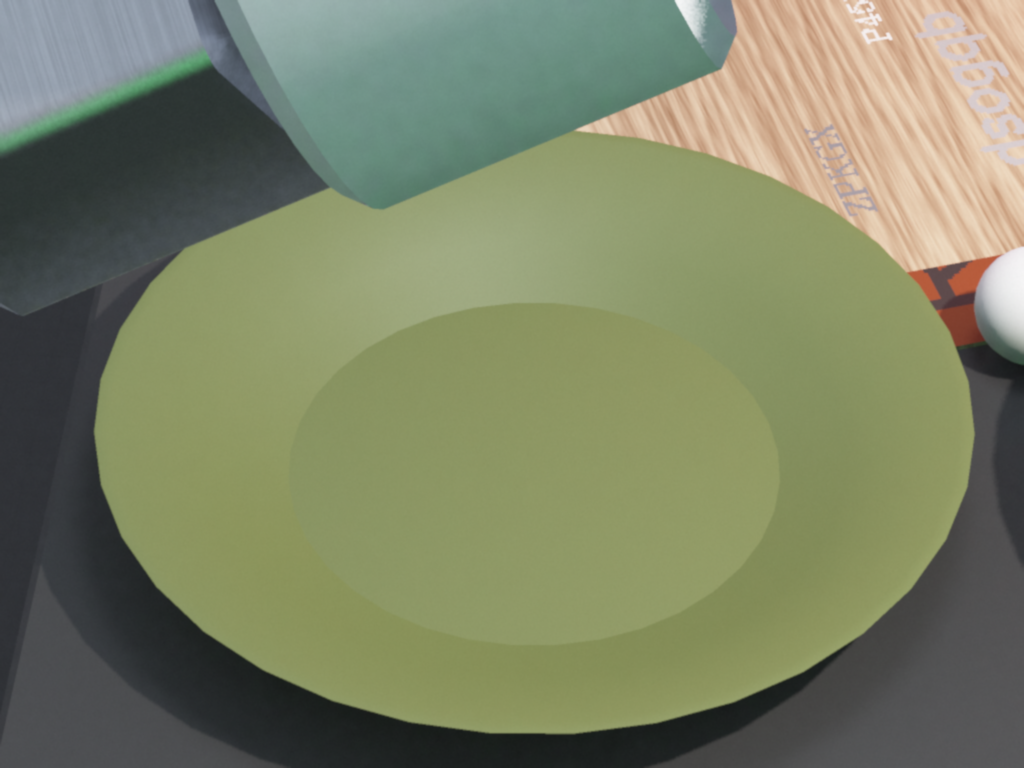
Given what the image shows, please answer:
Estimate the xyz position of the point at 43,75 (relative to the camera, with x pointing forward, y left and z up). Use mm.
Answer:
(446, 54, 36)

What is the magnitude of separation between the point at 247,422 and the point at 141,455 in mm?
32

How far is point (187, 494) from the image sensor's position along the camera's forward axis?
32.56 inches

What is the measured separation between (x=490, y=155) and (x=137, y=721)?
14.08 inches

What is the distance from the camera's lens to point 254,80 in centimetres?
45.4

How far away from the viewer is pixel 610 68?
0.451m

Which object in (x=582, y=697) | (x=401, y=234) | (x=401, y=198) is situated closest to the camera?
(x=401, y=198)

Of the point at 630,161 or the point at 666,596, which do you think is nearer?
the point at 666,596

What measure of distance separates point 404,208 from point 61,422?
127.5cm

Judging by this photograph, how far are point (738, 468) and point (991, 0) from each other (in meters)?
0.188

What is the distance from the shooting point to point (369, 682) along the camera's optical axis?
0.782 metres

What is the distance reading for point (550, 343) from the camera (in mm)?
877

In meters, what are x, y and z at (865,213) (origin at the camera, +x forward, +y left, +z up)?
(0.916, -0.084, 0.040)

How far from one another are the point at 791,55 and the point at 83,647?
25.6 cm

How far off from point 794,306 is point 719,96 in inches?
3.67

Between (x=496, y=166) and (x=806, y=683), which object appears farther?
(x=496, y=166)

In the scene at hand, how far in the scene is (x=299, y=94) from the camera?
1.459 feet

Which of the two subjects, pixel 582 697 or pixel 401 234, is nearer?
pixel 582 697

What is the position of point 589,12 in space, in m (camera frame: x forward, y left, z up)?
(0.443, -0.009, 0.043)

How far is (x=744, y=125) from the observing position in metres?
0.941

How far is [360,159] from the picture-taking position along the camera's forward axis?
0.454 metres

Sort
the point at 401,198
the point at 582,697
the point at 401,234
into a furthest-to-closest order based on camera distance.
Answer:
the point at 401,234 → the point at 582,697 → the point at 401,198

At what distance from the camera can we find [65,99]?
44.5 cm
